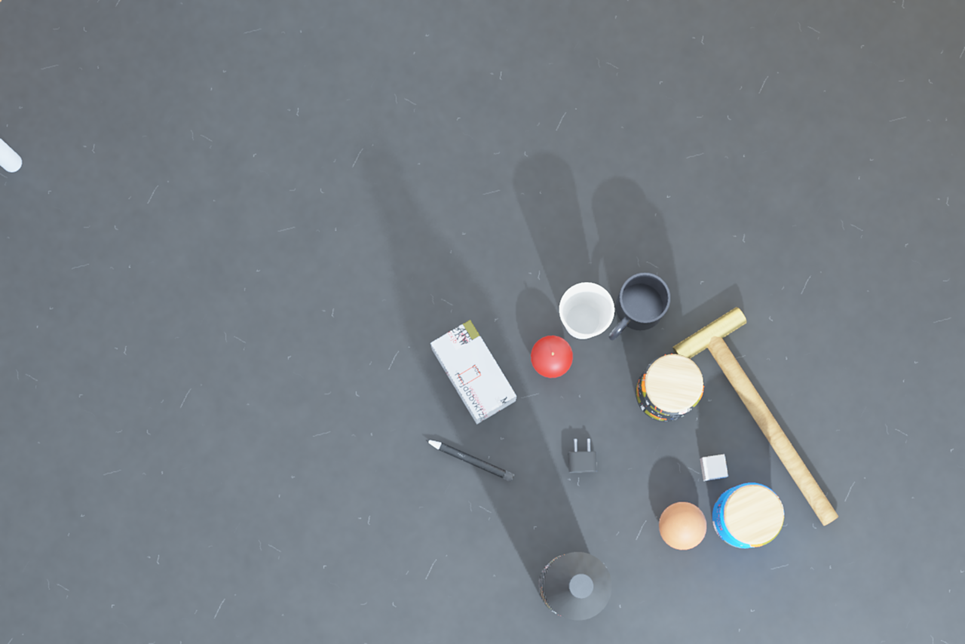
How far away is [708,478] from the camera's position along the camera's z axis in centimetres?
255.2

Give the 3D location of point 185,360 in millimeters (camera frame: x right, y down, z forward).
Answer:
(-430, 56, 2607)

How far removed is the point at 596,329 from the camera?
259.5 cm

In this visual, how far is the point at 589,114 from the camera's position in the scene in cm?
266.0

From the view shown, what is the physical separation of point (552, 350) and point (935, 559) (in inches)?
24.53

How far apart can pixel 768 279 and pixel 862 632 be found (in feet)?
1.715

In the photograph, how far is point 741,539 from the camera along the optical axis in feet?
8.071

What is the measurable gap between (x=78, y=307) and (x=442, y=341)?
539mm

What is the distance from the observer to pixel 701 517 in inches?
99.29

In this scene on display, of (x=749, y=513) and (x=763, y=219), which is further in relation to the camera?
(x=763, y=219)

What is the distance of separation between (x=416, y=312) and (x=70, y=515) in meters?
0.575

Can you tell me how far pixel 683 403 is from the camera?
2.467 m

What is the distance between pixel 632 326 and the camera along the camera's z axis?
258.7cm

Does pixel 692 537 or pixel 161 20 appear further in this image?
pixel 161 20

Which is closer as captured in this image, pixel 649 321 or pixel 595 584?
pixel 595 584

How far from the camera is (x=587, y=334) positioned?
2609 millimetres

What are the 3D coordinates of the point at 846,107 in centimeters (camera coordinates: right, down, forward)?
(53.9, -31.8, 266.2)
